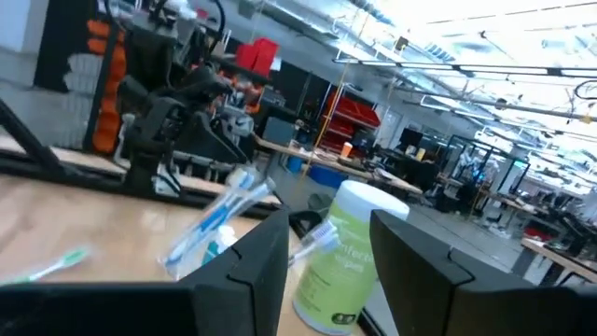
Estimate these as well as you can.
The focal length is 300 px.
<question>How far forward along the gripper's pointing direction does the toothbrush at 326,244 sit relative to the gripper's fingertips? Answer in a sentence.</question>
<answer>Ignoring sideways offset, the toothbrush at 326,244 is ahead of the fingertips along the tool axis by 218 mm.</answer>
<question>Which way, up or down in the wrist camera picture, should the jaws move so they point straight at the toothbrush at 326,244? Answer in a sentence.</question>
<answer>To be aimed dead at the toothbrush at 326,244, I should move in my camera view down.</answer>
